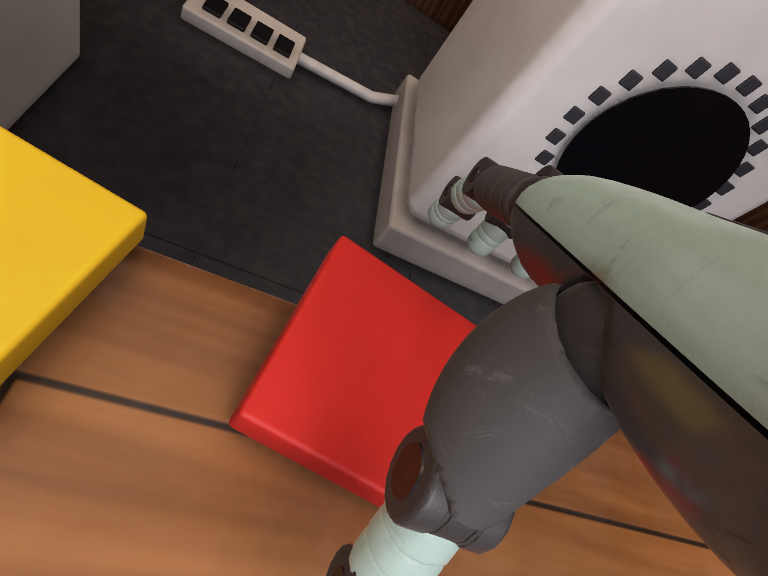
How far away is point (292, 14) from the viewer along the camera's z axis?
5.849 feet

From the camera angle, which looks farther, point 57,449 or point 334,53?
point 334,53

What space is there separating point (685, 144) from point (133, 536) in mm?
1251

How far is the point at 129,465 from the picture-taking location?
12.7 centimetres

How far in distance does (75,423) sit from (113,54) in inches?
57.62

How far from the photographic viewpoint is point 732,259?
5.8 cm

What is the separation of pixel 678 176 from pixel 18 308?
1313 millimetres

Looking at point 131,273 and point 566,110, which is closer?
point 131,273

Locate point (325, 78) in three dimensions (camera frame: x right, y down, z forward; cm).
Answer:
(-21.8, -78.1, 165.8)

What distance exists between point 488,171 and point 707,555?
0.240m

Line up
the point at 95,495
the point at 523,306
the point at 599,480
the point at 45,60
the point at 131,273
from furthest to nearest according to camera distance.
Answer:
the point at 45,60, the point at 599,480, the point at 131,273, the point at 95,495, the point at 523,306

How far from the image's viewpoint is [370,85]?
182.5 centimetres

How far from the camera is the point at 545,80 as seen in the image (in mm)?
963

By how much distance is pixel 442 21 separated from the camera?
246.2 cm

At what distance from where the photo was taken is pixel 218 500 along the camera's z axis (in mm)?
134

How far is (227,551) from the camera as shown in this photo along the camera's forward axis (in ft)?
0.425

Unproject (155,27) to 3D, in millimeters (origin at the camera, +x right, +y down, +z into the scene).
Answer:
(-701, -799, 1365)

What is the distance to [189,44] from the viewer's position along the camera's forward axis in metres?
1.405

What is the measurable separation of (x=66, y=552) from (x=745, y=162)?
55.26 inches

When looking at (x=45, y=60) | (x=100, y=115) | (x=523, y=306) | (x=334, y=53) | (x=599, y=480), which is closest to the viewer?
(x=523, y=306)

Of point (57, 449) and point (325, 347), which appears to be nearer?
point (57, 449)

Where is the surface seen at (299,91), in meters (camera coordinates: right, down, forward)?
(-0.299, -0.694, 1.572)

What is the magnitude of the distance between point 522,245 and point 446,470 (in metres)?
0.052
